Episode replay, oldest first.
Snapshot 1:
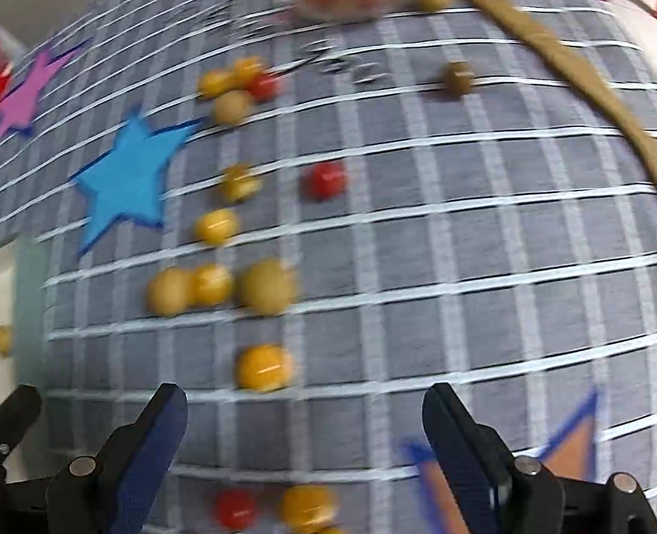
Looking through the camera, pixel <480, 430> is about 8.0 cm away.
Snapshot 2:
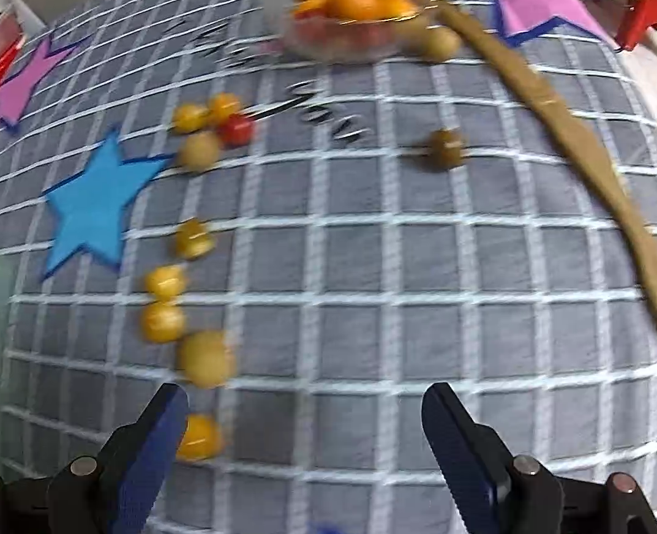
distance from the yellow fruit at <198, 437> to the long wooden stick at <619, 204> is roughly 26.1 cm
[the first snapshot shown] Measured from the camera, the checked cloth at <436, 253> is 18.3 cm away.
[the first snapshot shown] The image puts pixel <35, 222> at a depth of 26.0 cm.
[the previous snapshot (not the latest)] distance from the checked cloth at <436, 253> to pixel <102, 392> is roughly 21.5 cm
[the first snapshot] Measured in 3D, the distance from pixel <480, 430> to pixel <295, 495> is 10.7 cm.
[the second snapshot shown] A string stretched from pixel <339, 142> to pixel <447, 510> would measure 20.7 cm.
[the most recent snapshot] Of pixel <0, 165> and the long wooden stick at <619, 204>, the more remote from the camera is pixel <0, 165>.
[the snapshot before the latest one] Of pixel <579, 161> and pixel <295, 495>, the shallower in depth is pixel <295, 495>.
